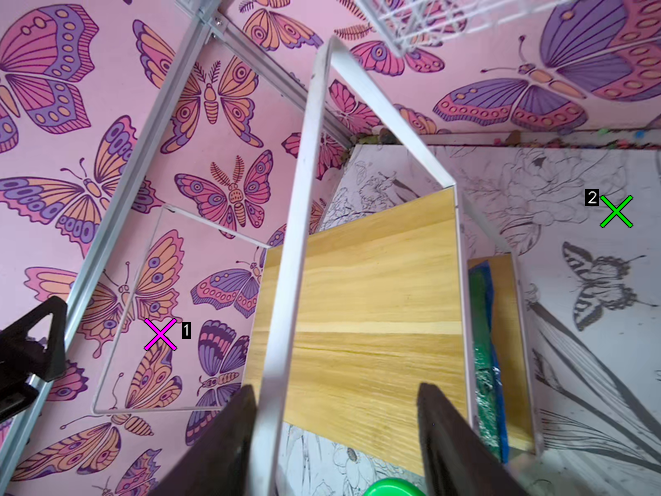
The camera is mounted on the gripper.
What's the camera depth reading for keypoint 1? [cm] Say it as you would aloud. sixty-three centimetres
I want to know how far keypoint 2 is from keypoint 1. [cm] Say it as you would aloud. eighty centimetres
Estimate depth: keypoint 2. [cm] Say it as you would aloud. thirty centimetres
